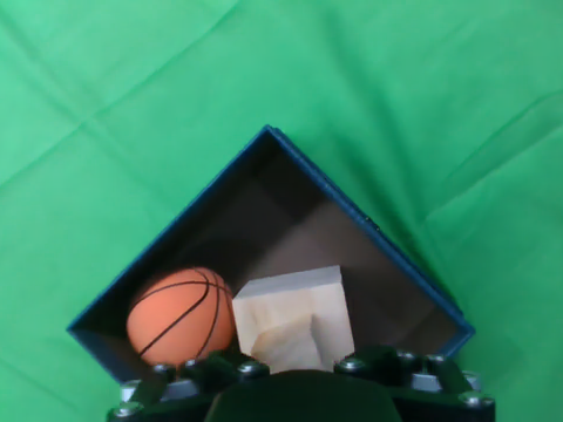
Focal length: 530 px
[request] Camera-to-spot at (x=265, y=172) range? Use cm. Roughly is fine.
[reply] 33 centimetres
[request] Need depth of the spot at (x=482, y=113) from the camera. Use cm. Roughly is fine.
[reply] 32 centimetres
[request] Checking: how far is the spot at (x=386, y=175) from my camera right now? Use cm. Roughly is fine.
[reply] 33 centimetres
[request] So how far away from us is the spot at (x=489, y=182) in this picture? Use cm. Roughly is fine.
[reply] 32 centimetres
[request] please estimate depth for the spot at (x=264, y=172)
Use cm. Roughly is fine.
[reply] 33 centimetres
[request] Looking at this photo, what's the depth of the spot at (x=222, y=257)? Use cm. Roughly is fine.
[reply] 34 centimetres
[request] How far is the spot at (x=265, y=172) to the spot at (x=222, y=257)? Use cm. Roughly is fine.
[reply] 6 centimetres
